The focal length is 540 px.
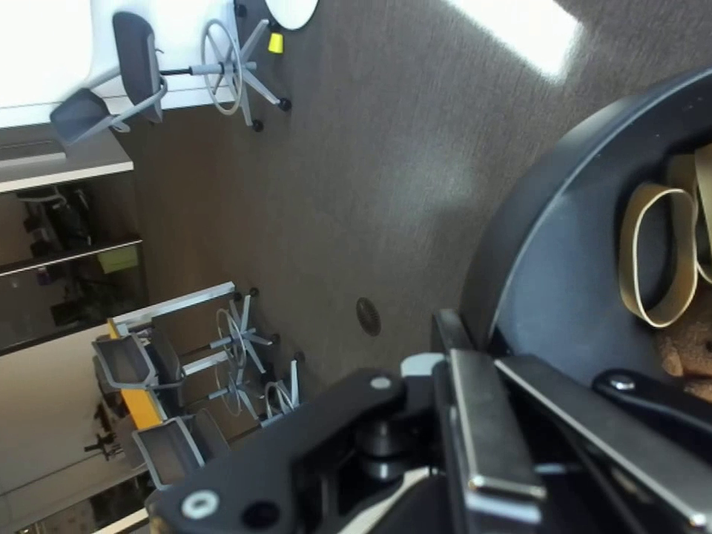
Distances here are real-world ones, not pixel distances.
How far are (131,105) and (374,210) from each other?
1.313 metres

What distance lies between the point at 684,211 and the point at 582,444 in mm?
122

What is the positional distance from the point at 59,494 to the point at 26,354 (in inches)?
60.07

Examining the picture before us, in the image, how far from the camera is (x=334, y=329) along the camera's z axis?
3.097 m

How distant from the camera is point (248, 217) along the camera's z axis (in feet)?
11.914

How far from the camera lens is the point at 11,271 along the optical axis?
5.275 meters

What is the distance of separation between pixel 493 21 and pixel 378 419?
191.9cm

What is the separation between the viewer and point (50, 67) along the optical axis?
2482 mm

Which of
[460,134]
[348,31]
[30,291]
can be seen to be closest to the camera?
[460,134]

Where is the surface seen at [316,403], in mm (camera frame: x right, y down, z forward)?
(-8, 27, 107)

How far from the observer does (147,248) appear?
233.14 inches

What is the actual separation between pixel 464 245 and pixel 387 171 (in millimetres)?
513

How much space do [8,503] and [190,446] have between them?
3671mm

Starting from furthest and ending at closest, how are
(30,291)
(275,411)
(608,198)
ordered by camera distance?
(30,291) > (275,411) > (608,198)

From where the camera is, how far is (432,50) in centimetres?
201.3

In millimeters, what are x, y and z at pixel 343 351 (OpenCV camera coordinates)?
(-69, 479, 3063)

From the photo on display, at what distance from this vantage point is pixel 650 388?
11.8 centimetres

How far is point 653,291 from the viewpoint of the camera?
0.195 metres

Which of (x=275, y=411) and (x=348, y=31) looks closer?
(x=348, y=31)

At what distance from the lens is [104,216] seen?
6069 millimetres

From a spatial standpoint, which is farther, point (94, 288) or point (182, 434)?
point (94, 288)

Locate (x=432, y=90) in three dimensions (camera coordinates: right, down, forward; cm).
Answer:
(28.7, -66.7, 205.8)
